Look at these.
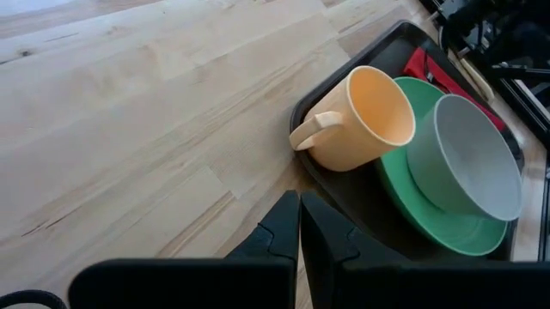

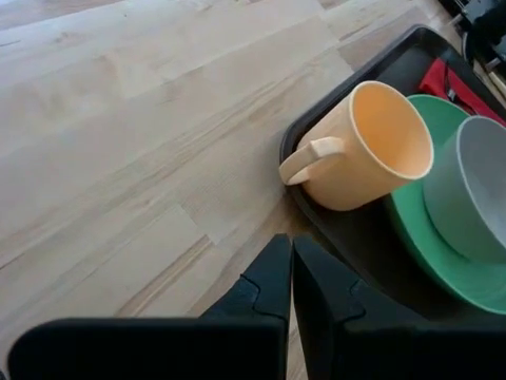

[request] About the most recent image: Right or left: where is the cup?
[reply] Right
